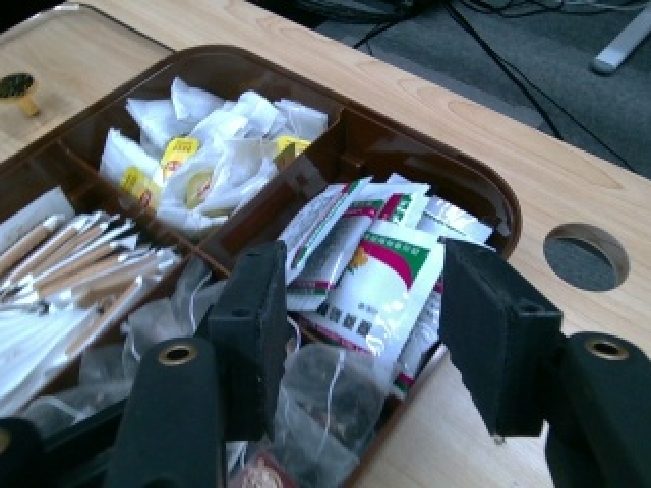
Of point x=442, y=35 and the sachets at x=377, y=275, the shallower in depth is the sachets at x=377, y=275.
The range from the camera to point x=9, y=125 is 36.3 cm.
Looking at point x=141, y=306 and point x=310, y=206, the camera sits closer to point x=141, y=306.
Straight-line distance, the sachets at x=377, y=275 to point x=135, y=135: 19.3 cm.
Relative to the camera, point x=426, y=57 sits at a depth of 139.9 cm.
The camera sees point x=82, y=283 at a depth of 21.6 cm.
